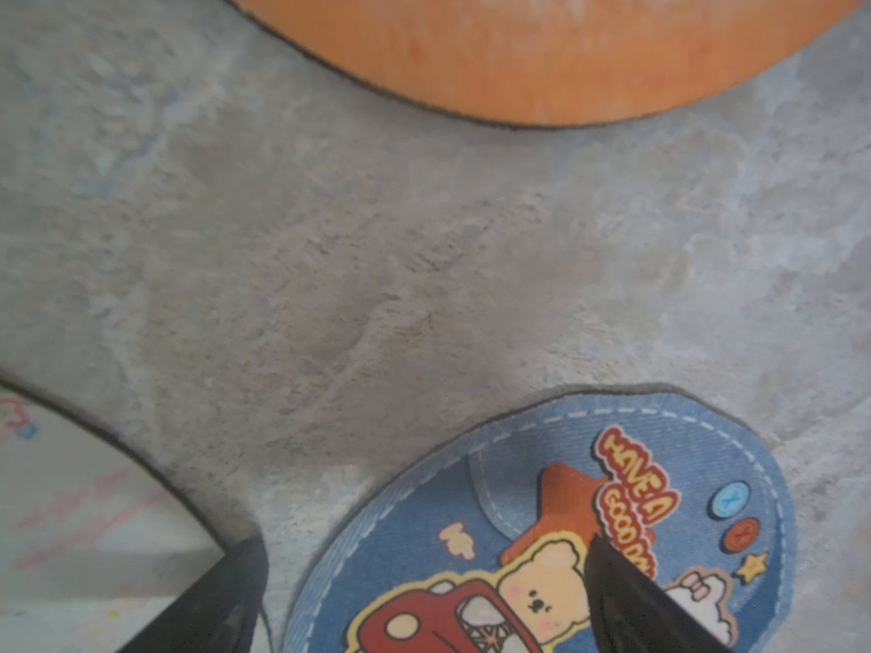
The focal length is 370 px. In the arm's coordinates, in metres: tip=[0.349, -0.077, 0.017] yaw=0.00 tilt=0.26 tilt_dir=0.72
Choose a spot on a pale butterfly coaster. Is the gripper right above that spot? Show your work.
Pale butterfly coaster: pixel (32, 537)
Where the gripper would land: (428, 528)
Offset right in the image ≈ -0.089 m
Offset up in the image ≈ 0.013 m (measured parallel to the ground, though from here the point appears below the landing spot)
Image right, in the arm's axes = (cos(yaw), sin(yaw)) = (cos(0.00), sin(0.00)) = (1.000, 0.000)
Image up, in the arm's axes = (-sin(yaw), cos(yaw)) = (0.000, 1.000)
Move = offset right * image right + offset up * image up = -0.089 * (1.000, 0.000) + 0.013 * (0.000, 1.000) = (-0.089, 0.013) m
Target = tip + move = (0.349, -0.077) + (-0.089, 0.013) = (0.260, -0.064) m
Distance to move = sqrt((-0.089)^2 + 0.013^2) = 0.090 m
Lined up (within 0.02 m)? 0.090 >= 0.02, so no
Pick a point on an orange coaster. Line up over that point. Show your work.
Orange coaster: pixel (541, 51)
Where the gripper would land: (428, 528)
Offset right in the image ≈ 0.023 m
Offset up in the image ≈ 0.104 m
Image right, in the arm's axes = (cos(yaw), sin(yaw)) = (cos(0.00), sin(0.00)) = (1.000, 0.000)
Image up, in the arm's axes = (-sin(yaw), cos(yaw)) = (0.000, 1.000)
Move = offset right * image right + offset up * image up = 0.023 * (1.000, 0.000) + 0.104 * (0.000, 1.000) = (0.023, 0.104) m
Target = tip + move = (0.349, -0.077) + (0.023, 0.104) = (0.372, 0.027) m
Distance to move = sqrt(0.023^2 + 0.104^2) = 0.107 m
Lined up before the move (within 0.02 m)? 0.107 >= 0.02, so no
